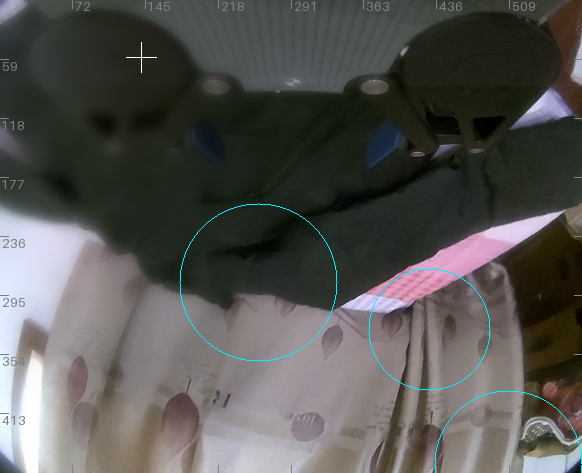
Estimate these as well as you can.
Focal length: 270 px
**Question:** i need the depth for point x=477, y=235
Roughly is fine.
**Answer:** ~312mm

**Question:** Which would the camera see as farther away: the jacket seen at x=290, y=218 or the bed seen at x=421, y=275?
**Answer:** the bed

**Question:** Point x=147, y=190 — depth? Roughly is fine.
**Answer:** ~329mm

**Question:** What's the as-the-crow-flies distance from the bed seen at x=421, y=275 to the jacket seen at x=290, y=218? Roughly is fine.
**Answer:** ~288mm

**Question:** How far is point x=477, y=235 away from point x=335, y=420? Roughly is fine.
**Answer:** ~503mm

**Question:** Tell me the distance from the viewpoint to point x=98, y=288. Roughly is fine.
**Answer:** ~547mm

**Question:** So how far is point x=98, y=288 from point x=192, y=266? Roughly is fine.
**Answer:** ~310mm

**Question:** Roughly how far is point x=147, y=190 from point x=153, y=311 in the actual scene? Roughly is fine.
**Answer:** ~378mm

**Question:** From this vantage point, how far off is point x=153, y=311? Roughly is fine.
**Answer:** ~573mm

